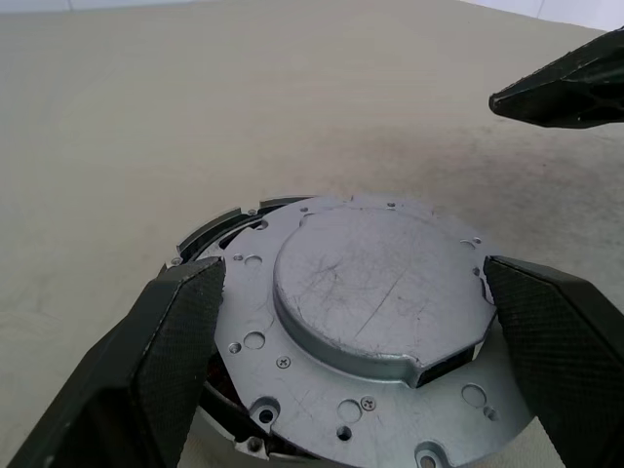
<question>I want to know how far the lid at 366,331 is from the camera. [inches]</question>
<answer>3.3</answer>
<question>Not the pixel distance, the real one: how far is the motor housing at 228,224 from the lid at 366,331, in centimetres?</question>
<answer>6.7</answer>
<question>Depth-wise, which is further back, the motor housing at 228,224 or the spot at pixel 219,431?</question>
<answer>motor housing at 228,224</answer>
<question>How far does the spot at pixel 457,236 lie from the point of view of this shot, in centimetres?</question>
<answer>11.7</answer>
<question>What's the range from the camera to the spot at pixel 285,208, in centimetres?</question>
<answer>13.0</answer>
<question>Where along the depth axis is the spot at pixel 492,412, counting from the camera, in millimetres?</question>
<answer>80</answer>
